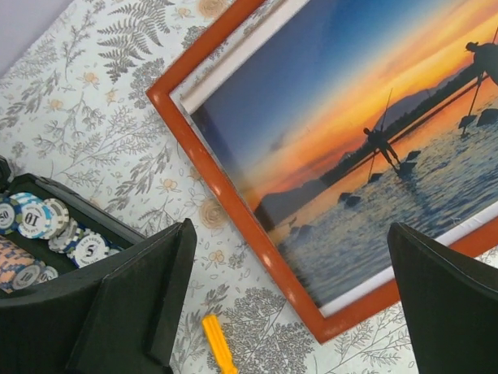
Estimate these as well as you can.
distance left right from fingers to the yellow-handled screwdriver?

3.6 in left

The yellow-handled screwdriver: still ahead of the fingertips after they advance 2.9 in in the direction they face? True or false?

false

